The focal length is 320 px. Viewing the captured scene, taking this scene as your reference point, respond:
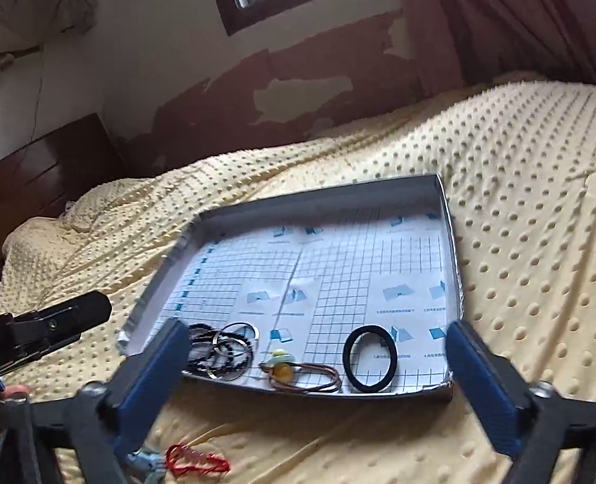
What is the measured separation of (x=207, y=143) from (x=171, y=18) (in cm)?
58.6

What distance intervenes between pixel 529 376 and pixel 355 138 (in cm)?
68.6

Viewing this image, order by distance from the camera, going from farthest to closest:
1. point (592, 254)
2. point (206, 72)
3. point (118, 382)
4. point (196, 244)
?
point (206, 72)
point (196, 244)
point (592, 254)
point (118, 382)

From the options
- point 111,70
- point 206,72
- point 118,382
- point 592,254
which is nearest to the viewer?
point 118,382

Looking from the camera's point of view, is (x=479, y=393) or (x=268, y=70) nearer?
(x=479, y=393)

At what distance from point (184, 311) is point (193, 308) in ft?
0.047

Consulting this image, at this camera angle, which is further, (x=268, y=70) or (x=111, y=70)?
(x=111, y=70)

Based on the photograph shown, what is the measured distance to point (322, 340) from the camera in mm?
270

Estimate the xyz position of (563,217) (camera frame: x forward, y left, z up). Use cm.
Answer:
(21.9, -24.1, 2.1)

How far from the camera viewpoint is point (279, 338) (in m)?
0.288

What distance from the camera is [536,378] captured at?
0.495 feet

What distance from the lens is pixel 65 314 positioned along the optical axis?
12.4 cm

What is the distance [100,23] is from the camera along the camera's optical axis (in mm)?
1089

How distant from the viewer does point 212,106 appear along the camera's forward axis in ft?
3.918

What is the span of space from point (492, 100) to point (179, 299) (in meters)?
0.538

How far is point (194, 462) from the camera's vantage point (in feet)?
0.668

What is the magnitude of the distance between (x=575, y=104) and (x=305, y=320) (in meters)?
0.508

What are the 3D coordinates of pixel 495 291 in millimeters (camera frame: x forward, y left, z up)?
(226, -161, -42)

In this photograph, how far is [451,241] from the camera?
0.834 feet

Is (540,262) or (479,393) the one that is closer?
(479,393)

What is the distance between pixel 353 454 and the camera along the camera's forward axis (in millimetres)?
176

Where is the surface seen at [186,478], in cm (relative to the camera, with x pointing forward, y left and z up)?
(19.4, 9.1, -18.8)

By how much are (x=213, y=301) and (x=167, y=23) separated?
1261mm
